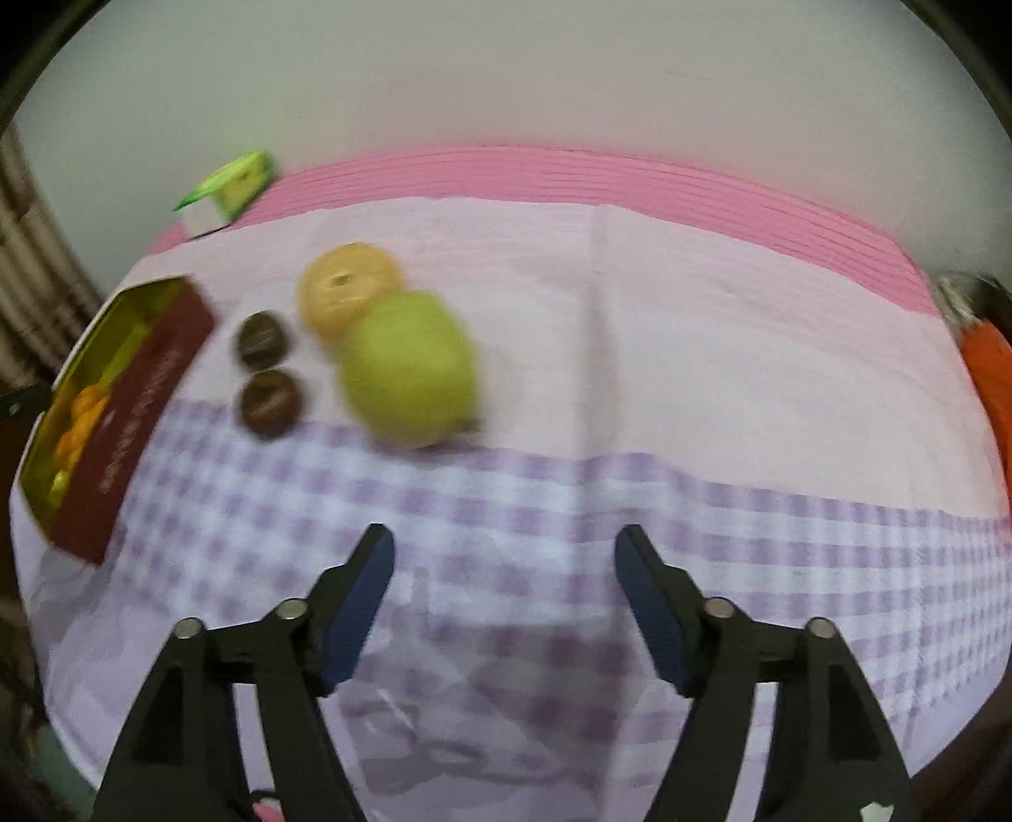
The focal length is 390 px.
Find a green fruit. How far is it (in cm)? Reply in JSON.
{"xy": [409, 375], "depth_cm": 14.5}
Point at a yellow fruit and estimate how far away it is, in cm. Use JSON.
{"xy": [342, 284], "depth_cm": 19.7}
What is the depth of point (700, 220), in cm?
29.6
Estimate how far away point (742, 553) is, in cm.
15.5
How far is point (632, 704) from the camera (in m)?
0.125
